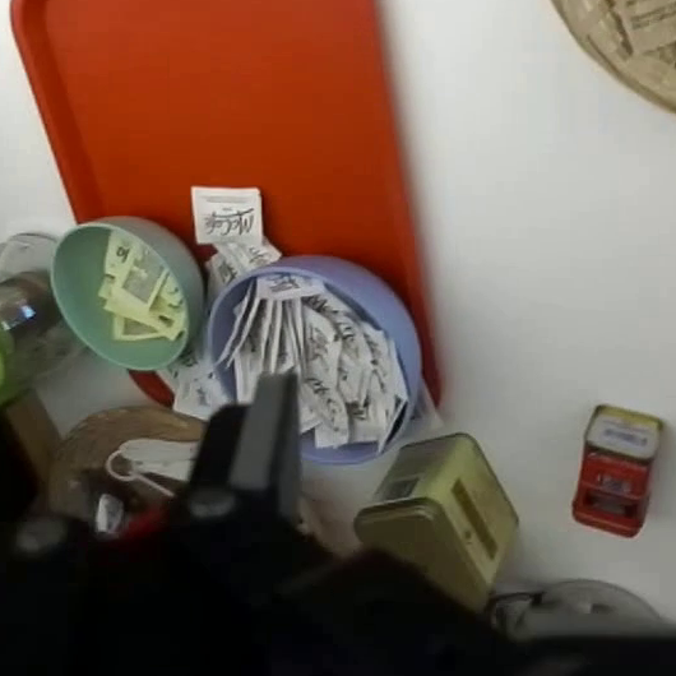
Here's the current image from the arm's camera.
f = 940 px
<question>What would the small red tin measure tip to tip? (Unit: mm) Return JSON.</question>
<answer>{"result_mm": 81}</answer>
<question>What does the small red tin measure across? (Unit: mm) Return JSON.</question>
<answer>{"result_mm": 43}</answer>
